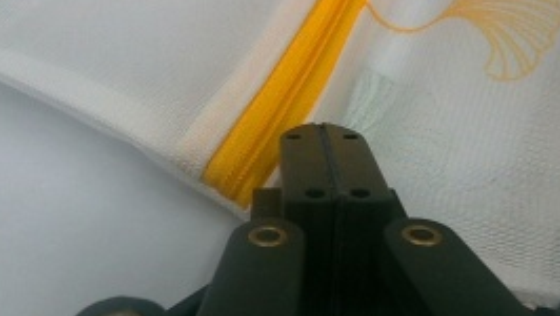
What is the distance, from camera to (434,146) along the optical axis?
116 millimetres

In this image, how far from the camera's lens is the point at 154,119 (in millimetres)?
111

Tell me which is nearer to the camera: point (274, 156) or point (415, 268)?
point (415, 268)

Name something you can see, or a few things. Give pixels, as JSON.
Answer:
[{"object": "mesh laundry bag", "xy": [497, 127]}]

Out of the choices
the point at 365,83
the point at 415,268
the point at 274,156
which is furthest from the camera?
the point at 365,83

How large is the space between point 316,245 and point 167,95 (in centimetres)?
5.8

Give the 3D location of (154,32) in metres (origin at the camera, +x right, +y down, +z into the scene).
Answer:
(-0.034, -0.034, 0.127)

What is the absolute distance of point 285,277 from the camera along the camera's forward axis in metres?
0.065

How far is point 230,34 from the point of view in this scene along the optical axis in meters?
0.126

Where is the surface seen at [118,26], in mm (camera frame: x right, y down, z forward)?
(-44, -36, 128)

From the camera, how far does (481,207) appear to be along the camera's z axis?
0.108 m

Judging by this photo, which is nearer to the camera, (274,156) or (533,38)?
(274,156)

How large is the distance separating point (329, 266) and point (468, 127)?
6.3 centimetres

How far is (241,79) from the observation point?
0.386ft

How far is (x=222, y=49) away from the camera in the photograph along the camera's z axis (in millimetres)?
124

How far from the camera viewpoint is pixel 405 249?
6.9cm

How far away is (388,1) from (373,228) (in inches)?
3.41

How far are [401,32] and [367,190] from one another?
71mm
